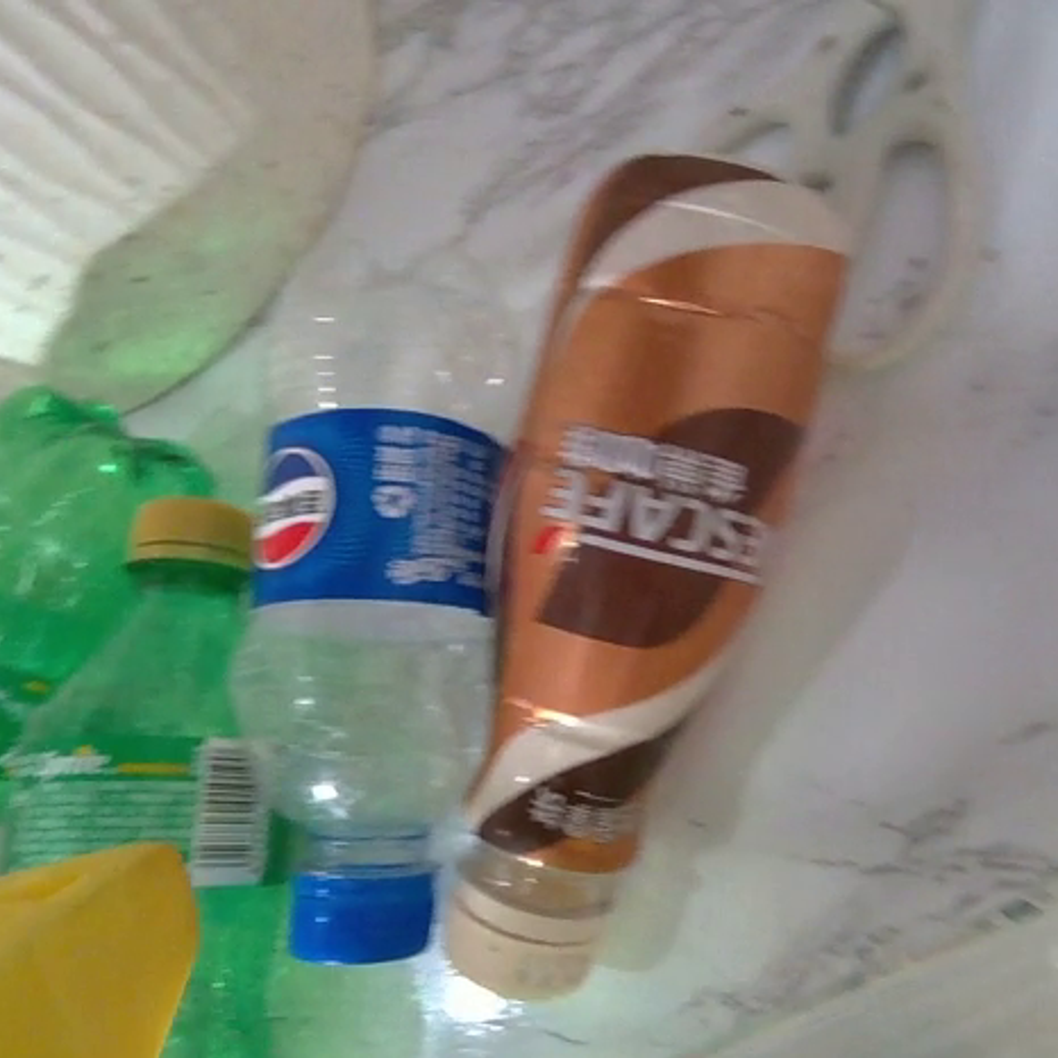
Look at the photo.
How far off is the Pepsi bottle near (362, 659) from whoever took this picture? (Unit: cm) about 17.8cm
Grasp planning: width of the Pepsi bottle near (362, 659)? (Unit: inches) about 1.9in
